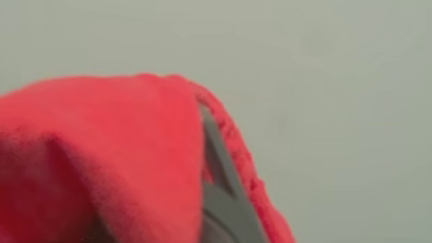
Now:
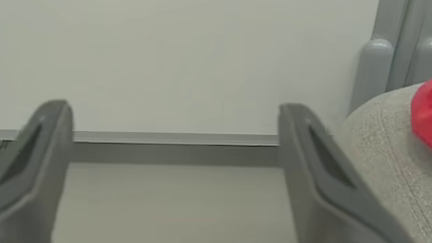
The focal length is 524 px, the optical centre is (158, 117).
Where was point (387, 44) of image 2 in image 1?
out of view
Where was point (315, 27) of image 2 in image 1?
out of view
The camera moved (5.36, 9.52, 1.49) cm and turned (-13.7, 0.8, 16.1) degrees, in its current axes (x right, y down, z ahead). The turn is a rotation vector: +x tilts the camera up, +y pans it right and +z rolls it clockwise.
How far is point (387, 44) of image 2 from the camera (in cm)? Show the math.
Same point in image 1: out of view, so can't triangulate
Depth by eye ≈ 64.3 cm
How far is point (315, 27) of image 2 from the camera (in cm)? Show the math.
Same point in image 1: out of view, so can't triangulate
Depth by eye ≈ 65.3 cm
